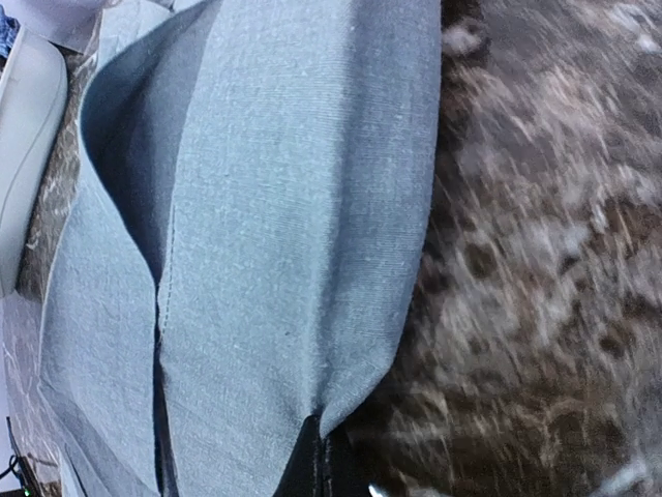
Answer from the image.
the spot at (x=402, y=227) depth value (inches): 3
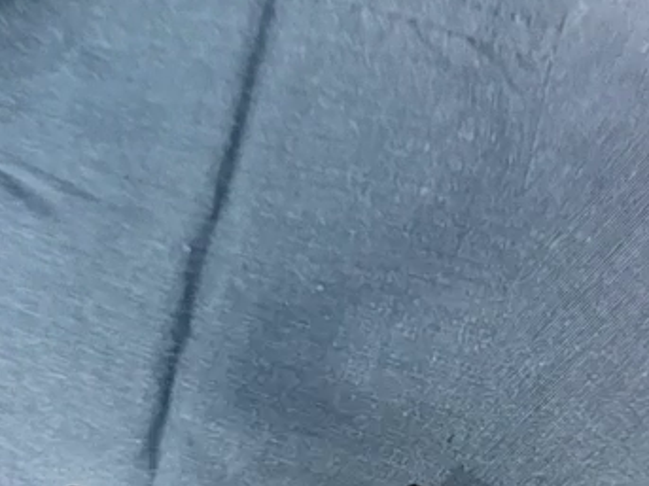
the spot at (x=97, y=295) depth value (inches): 5
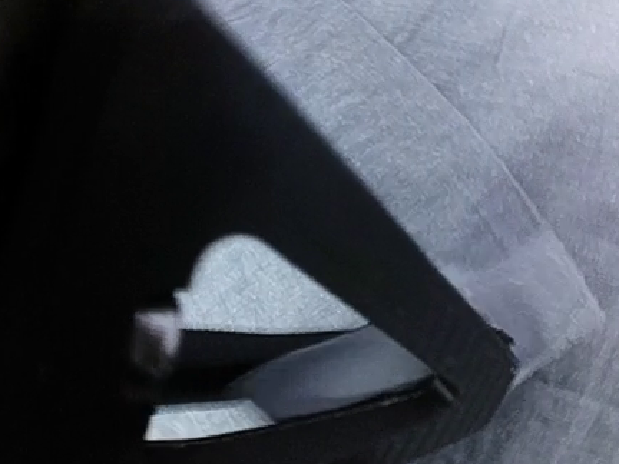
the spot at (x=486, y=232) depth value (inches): 6
